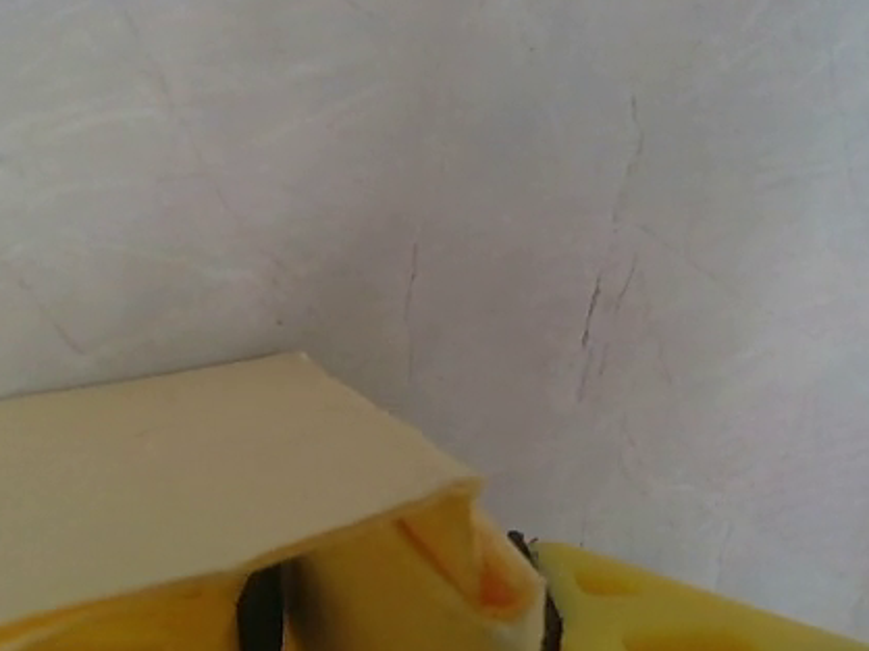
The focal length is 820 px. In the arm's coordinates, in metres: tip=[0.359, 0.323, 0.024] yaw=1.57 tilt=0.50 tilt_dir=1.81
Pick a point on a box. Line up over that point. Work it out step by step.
Box: pixel (59, 487)
Where the gripper would land: (357, 542)
Gap right in the image: about -0.033 m
Gap up in the image: about 0.027 m
Image right, in the arm's axes = (cos(yaw), sin(yaw)) = (cos(1.57), sin(1.57)) = (0.001, 1.000)
Image up, in the arm's axes = (-sin(yaw), cos(yaw)) = (-1.000, 0.001)
Move = gap right * image right + gap up * image up = -0.033 * (0.001, 1.000) + 0.027 * (-1.000, 0.001) = (-0.027, -0.033) m
Goal = tip + move = (0.359, 0.323) + (-0.027, -0.033) = (0.332, 0.290) m
Distance to move = sqrt((-0.027)^2 + (-0.033)^2) = 0.043 m
Lined up to begin with (within 0.02 m)? 0.043 >= 0.02, so no
